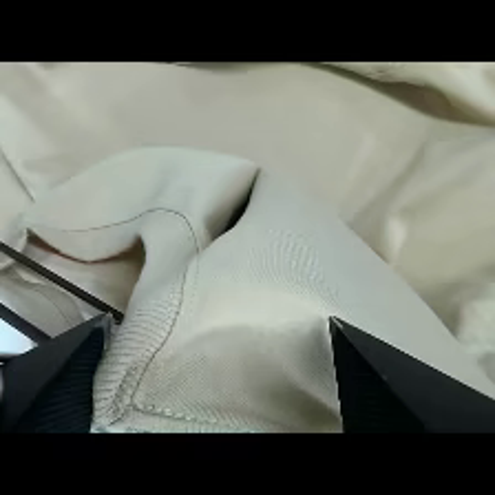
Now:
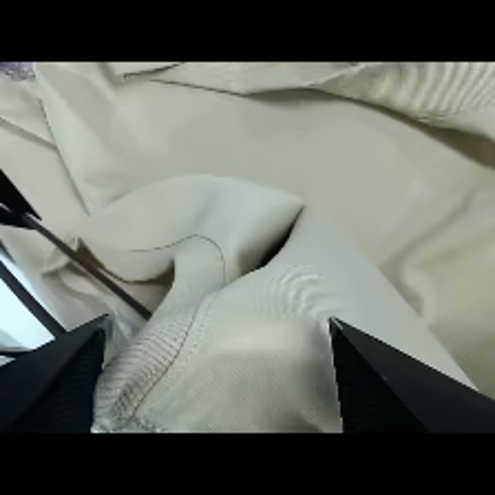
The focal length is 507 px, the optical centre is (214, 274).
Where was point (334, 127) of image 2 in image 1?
[278, 90]
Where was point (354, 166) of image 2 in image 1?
[303, 130]
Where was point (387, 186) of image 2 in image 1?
[339, 148]
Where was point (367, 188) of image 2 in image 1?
[319, 152]
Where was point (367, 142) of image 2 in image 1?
[314, 103]
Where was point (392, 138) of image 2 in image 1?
[338, 96]
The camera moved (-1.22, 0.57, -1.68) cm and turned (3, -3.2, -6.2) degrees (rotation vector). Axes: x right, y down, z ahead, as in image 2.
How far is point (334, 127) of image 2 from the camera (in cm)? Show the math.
In image 1: (278, 90)
Lens distortion: small
Corrected for the turn = (278, 90) rotated by (-3, 3.2, 6.2) degrees = (324, 127)
Shift in x = 324 - 334 = -10 px
Pixels from centre = 324 - 214 = 110 px
Depth = (focal length * move right - pixels from centre * move ahead) / shift = (507 * (-1.22) - 110 * (-1.68)) / (-10) = (-618.54 - (-184.8)) / (-10) = -433.74 / (-10) = 43.4 cm
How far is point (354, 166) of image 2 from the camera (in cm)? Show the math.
In image 1: (303, 130)
Lens distortion: small
Corrected for the turn = (303, 130) rotated by (-3, 3.2, 6.2) degrees = (345, 169)
Shift in x = 345 - 354 = -9 px, too small to triangulate
Depth by eye ~ 42.7 cm
